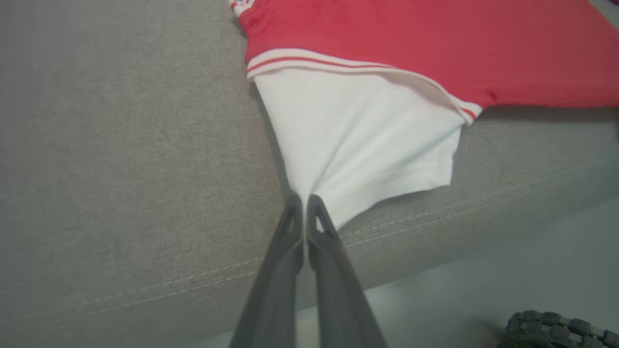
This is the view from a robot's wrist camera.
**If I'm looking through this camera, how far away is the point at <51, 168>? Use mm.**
About 131 mm

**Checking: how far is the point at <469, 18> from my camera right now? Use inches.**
About 8 in

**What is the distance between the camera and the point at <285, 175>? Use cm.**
About 15 cm

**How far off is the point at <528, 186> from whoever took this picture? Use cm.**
About 18 cm

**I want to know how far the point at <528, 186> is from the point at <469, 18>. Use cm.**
About 15 cm

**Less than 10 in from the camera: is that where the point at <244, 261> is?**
Yes

